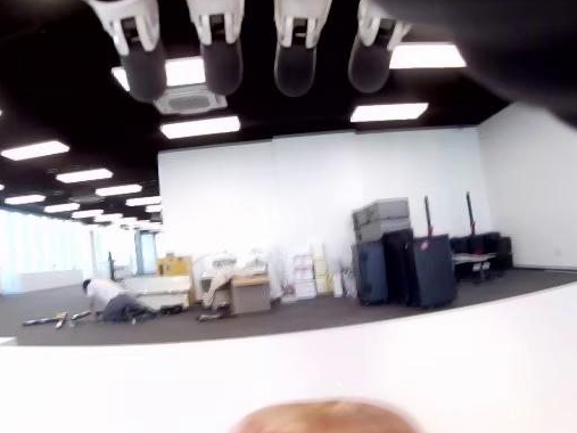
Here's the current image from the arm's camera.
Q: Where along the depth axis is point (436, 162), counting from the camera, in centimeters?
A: 513.6 centimeters.
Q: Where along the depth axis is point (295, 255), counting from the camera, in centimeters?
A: 512.1 centimeters.
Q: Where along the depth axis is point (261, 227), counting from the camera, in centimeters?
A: 513.5 centimeters.
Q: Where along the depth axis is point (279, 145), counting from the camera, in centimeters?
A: 515.3 centimeters.
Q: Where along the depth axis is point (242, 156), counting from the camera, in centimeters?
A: 515.7 centimeters.
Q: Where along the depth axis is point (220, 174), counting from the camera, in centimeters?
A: 514.7 centimeters.
